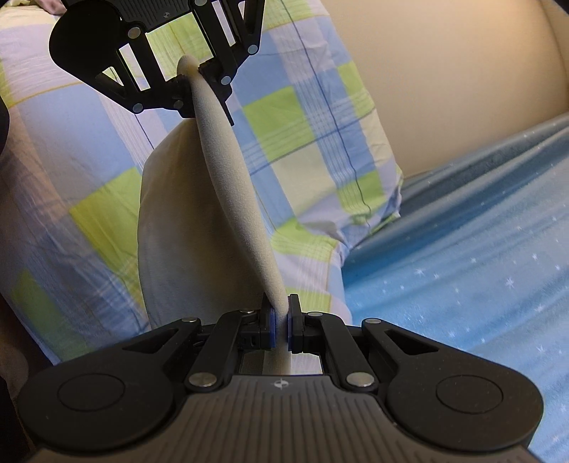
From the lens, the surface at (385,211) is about 0.87 meters away.
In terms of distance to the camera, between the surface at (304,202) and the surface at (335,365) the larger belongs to the surface at (304,202).
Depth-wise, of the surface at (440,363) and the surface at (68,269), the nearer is the surface at (440,363).
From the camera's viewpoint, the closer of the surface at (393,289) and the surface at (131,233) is the surface at (131,233).
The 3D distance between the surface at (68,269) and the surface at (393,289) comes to 0.78 meters.
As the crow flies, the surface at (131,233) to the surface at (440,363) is 0.38 meters.
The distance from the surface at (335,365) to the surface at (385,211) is 0.88 meters.
